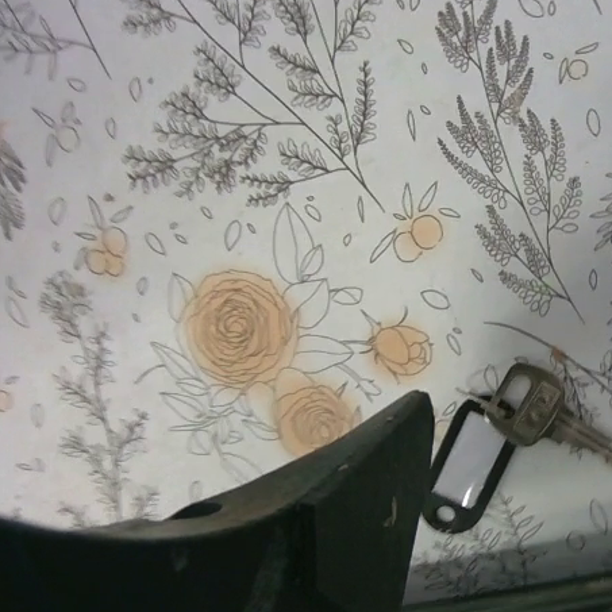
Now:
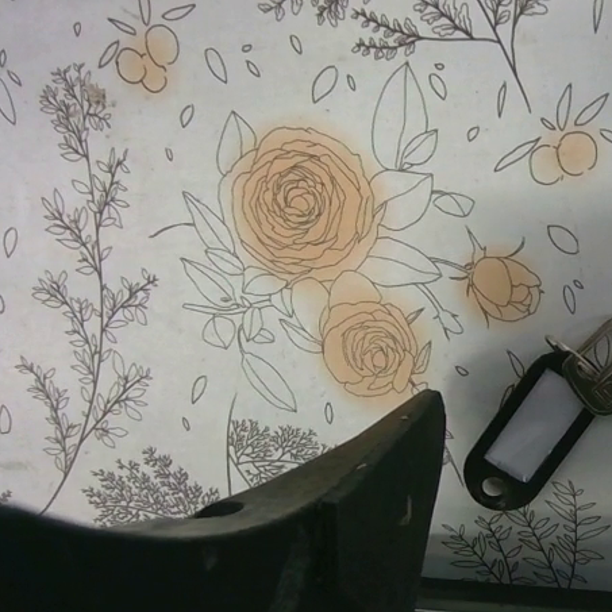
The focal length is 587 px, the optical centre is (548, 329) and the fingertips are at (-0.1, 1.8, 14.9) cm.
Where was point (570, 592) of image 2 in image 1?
[526, 588]
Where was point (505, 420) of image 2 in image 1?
[443, 460]
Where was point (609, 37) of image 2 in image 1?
[426, 141]
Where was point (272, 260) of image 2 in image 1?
[226, 375]
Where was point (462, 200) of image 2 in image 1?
[353, 291]
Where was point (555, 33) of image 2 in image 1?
[386, 150]
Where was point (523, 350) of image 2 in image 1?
[434, 398]
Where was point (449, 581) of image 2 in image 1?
[426, 603]
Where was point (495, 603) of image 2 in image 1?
[457, 603]
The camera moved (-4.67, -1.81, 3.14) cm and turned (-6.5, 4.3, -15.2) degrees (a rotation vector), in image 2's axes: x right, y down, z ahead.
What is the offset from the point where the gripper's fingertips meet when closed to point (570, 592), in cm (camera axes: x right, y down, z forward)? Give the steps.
Match in image 1: (526, 588)
Lens distortion: small
With the camera's turn undone = (526, 588) rotated by (6.5, -4.3, 15.2) degrees = (427, 495)
Disparity in x = 427 - 570 = -143 px
Pixels from centre = 427 - 548 = -121 px
Depth = (focal length × move right - pixels from centre × move ahead) / disparity = (587 × (-4.67) - (-121) × 3.14) / (-143) = (-2741.29 - (-379.94)) / (-143) = -2361.35 / (-143) = 16.5 cm
Right of the camera = (x - centre x) × depth / focal length = (570 - 548) × 16.5 / 587 = 0.6 cm
Down from the camera = (y - centre y) × depth / focal length = (592 - 329) × 16.5 / 587 = 7.4 cm
Offset = (right, down, depth) - fingertips = (0.6, 7.4, 16.5) - (-0.1, 1.8, 14.9) = (0.7, 5.6, 1.6) cm
If I closed now, would that point be between the fingertips? no
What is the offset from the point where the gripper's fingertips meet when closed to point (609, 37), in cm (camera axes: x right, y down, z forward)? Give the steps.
Match in image 1: (426, 141)
Lens distortion: small
With the camera's turn undone = (426, 141) rotated by (6.5, -4.3, 15.2) degrees = (439, 28)
Disparity in x = 439 - 609 = -170 px
Pixels from centre = 439 - 548 = -109 px
Depth = (focal length × move right - pixels from centre × move ahead) / disparity = (587 × (-4.67) - (-109) × 3.14) / (-170) = (-2741.29 - (-342.26)) / (-170) = -2399.03 / (-170) = 14.1 cm
Right of the camera = (x - centre x) × depth / focal length = (609 - 548) × 14.1 / 587 = 1.5 cm
Down from the camera = (y - centre y) × depth / focal length = (37 - 329) × 14.1 / 587 = -7.0 cm
Offset = (right, down, depth) - fingertips = (1.5, -7.0, 14.1) - (-0.1, 1.8, 14.9) = (1.6, -8.8, -0.8) cm
If I closed now, would that point be between the fingertips? no
